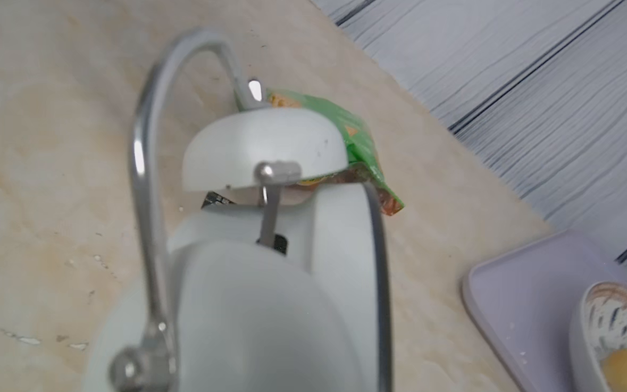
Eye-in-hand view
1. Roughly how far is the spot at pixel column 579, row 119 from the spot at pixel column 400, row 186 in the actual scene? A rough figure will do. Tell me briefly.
Close to 25 centimeters.
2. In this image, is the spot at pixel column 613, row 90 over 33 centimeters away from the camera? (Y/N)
Y
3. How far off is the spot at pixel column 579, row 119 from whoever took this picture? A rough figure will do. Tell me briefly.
I'd say 47 centimeters.
